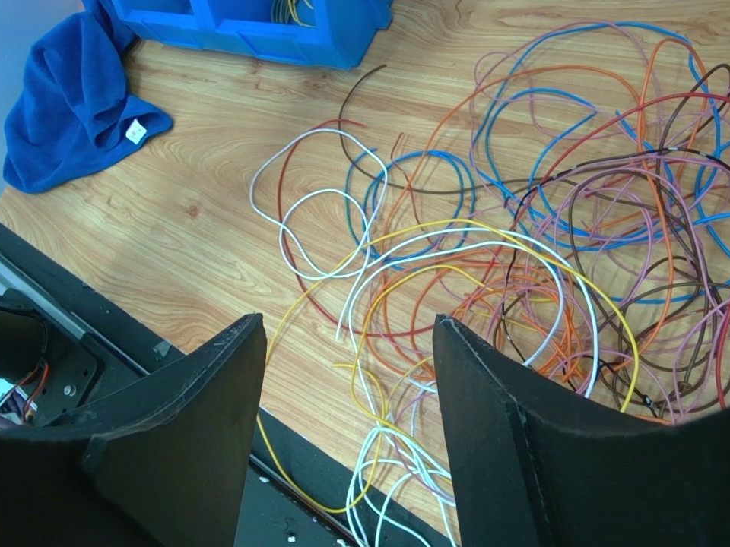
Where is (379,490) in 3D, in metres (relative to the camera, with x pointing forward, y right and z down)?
(0.318, 0.009, 0.141)

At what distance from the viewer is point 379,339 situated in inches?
13.83

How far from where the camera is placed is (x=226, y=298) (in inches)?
16.55

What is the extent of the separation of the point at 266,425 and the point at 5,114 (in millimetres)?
603

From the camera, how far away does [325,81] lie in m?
0.45

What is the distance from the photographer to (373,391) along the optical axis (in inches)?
13.44

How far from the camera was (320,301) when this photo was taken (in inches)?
14.96

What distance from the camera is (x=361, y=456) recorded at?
328 millimetres

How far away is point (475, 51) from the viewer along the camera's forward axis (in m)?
0.39

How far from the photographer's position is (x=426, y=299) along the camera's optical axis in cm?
34.6

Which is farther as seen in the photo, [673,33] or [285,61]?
[285,61]

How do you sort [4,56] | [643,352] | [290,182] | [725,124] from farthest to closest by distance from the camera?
1. [4,56]
2. [290,182]
3. [725,124]
4. [643,352]

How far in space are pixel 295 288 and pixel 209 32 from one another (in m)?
0.27

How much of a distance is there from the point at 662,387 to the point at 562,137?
0.519 ft

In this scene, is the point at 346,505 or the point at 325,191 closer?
the point at 346,505

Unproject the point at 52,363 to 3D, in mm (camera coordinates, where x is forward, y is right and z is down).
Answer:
(464, -304, 88)

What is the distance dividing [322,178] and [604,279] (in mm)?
230
